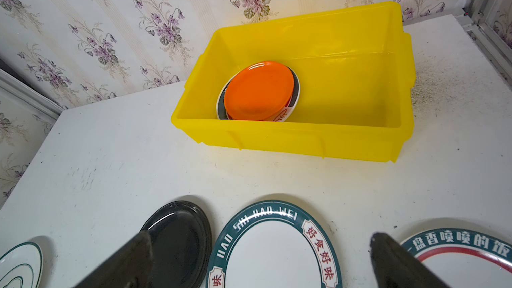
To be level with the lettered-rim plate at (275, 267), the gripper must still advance 12.3cm.
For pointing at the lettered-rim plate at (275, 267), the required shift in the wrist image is down.
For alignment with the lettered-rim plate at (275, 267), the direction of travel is right.
